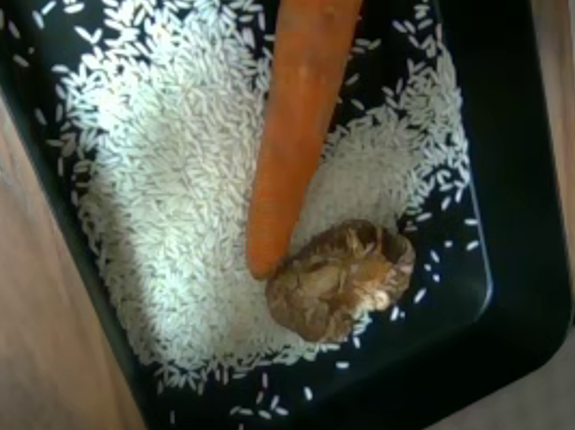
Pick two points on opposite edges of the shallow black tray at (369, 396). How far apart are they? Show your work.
Actual size: about 19.0 cm
Edges: (60, 228), (531, 24)
Size in the image = sqrt((531 - 60)^2 + (228 - 24)^2) = 513 px
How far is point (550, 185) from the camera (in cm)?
28.2
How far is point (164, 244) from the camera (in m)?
0.273
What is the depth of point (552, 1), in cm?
29.7
